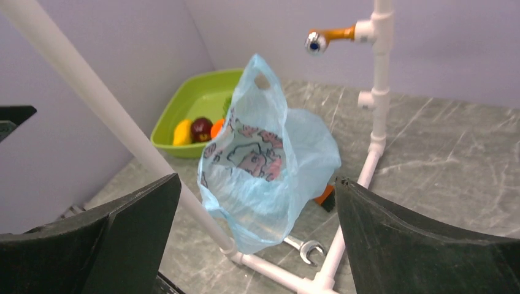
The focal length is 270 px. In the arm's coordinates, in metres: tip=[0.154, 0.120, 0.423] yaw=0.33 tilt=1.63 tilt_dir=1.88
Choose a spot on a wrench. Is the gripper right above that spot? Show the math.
Wrench: at (303, 247)
Where the gripper would land: below the image
Offset right in the image: about -0.036 m
Offset up in the image: about 0.132 m
Image right, in the arm's axes = (cos(yaw), sin(yaw)) = (cos(0.33), sin(0.33)) = (0.946, 0.324)
Image up, in the arm's axes = (-sin(yaw), cos(yaw)) = (-0.324, 0.946)
Move = offset right * image right + offset up * image up = -0.036 * (0.946, 0.324) + 0.132 * (-0.324, 0.946) = (-0.077, 0.113) m
New position = tip + move = (0.154, 0.120) + (-0.077, 0.113) = (0.077, 0.233) m
Distance to move = sqrt((-0.077)^2 + 0.113^2) = 0.137 m
Lined up (within 0.02 m)? 0.137 >= 0.02, so no
